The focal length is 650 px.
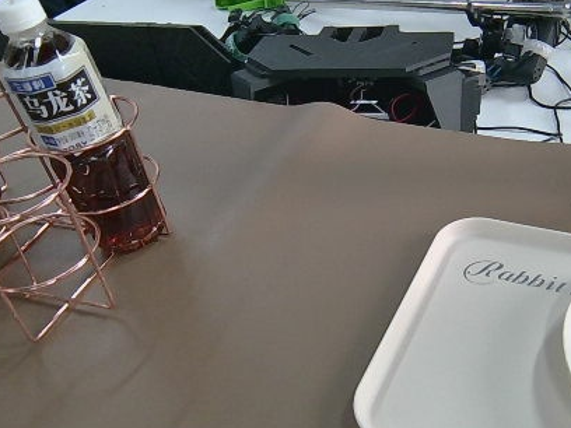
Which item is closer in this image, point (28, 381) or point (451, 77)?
point (28, 381)

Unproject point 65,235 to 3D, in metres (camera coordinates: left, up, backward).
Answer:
(0.199, -0.020, -0.607)

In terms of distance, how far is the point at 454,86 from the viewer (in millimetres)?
715

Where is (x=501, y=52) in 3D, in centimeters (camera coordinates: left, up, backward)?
(-30.1, 22.6, -88.7)

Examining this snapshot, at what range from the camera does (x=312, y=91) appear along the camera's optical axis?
78.6cm

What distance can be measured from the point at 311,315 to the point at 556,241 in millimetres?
199

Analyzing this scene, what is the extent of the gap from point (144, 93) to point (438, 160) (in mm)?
390

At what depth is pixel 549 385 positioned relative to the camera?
0.393m

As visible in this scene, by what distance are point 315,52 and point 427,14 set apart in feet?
1.432

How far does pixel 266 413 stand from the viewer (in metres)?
0.417

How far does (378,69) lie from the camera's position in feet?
2.349

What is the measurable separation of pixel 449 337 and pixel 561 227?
0.149 meters

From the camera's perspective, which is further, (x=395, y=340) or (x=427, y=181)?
(x=427, y=181)

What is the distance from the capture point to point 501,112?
85.3cm

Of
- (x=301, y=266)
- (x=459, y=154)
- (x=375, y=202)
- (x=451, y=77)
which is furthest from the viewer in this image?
(x=451, y=77)

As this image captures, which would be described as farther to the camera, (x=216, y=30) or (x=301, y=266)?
(x=216, y=30)

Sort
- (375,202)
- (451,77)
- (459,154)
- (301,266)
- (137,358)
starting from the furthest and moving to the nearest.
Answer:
(451,77), (459,154), (375,202), (301,266), (137,358)

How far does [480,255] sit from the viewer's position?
0.496 m

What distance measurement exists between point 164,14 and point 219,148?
0.725 m

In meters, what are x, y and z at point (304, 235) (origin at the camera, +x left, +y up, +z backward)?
(-0.016, -0.019, -0.551)

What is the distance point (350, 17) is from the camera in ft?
3.803

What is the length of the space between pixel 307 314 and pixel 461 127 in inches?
15.25

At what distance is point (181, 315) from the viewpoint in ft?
1.647
